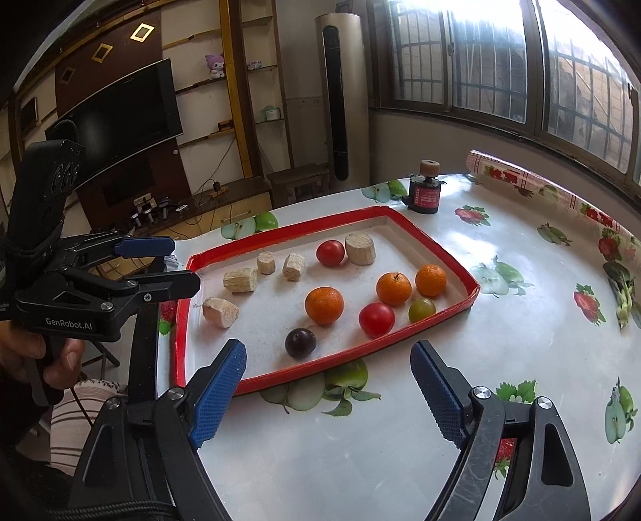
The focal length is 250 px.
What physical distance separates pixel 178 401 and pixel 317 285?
0.220 m

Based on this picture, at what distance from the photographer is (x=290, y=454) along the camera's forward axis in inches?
5.77

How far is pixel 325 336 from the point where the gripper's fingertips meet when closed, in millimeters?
99

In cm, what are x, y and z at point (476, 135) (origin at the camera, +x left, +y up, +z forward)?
(-88.5, 83.3, 109.2)

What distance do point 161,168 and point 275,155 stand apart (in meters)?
0.990

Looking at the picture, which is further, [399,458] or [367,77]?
[367,77]

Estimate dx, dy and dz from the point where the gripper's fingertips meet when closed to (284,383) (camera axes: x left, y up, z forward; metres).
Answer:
(0.037, -0.055, 0.065)

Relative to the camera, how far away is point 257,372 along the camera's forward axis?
20.0cm

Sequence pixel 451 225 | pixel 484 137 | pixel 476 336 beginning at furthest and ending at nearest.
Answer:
pixel 484 137 → pixel 451 225 → pixel 476 336

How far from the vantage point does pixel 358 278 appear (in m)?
0.283

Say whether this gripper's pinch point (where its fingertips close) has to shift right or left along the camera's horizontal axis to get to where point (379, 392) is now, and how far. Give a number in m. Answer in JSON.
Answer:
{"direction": "right", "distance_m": 0.041}

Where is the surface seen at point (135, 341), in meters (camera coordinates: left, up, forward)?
(0.231, -0.079, 0.224)

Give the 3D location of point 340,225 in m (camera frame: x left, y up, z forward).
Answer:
(-0.019, 0.073, 0.354)

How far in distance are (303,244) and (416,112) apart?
5.548ft

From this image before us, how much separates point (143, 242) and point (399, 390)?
257 millimetres

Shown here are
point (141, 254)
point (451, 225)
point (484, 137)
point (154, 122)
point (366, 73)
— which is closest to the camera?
point (141, 254)

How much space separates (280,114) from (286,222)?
5.913 feet

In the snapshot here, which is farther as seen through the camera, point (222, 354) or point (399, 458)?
point (399, 458)

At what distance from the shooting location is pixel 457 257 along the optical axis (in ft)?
0.999

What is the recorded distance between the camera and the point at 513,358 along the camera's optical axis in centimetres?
18.0

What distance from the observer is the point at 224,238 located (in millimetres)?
362

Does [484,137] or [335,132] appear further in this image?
[335,132]

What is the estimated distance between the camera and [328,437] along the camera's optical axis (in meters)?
0.156

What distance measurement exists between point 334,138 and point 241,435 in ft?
6.637

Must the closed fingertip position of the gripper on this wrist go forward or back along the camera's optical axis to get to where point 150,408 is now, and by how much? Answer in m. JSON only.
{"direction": "back", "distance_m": 0.069}

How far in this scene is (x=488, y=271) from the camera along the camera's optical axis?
27.6cm

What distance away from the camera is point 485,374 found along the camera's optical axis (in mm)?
176
